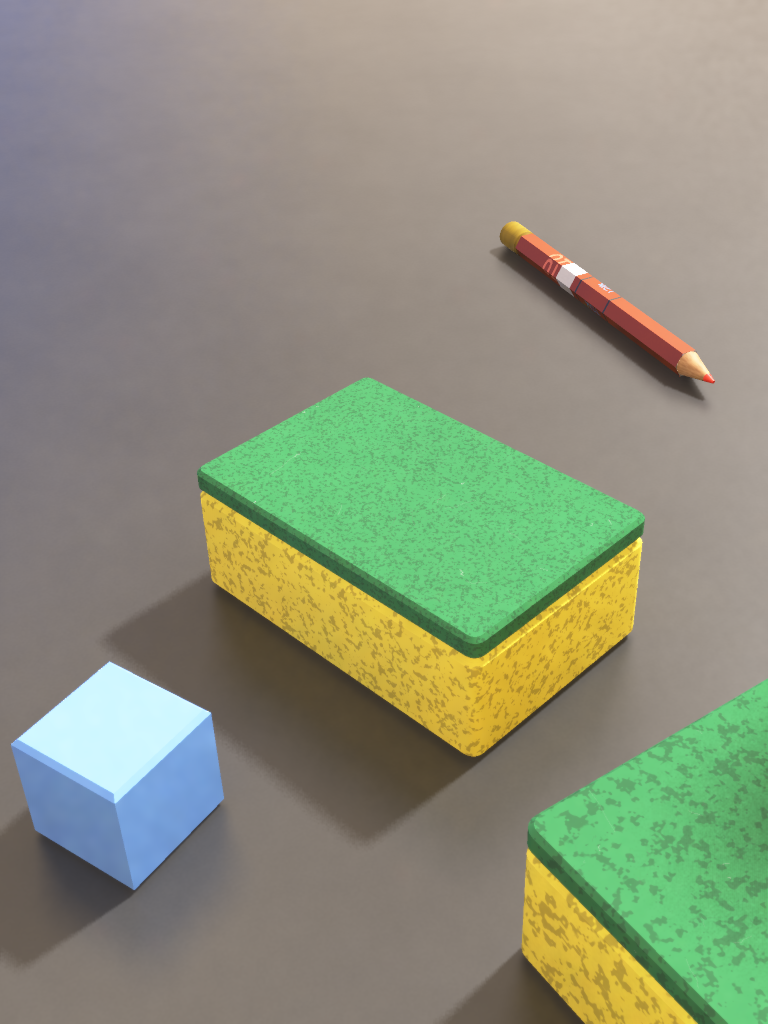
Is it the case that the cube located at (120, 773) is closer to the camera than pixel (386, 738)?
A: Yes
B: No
A

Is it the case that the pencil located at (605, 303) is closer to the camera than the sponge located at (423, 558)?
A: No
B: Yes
A

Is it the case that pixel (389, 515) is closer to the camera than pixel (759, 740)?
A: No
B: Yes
A

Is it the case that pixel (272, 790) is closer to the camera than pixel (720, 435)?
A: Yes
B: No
A

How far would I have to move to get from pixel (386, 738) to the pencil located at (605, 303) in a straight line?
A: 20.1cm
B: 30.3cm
A

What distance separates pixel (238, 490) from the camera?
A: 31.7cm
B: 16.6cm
A

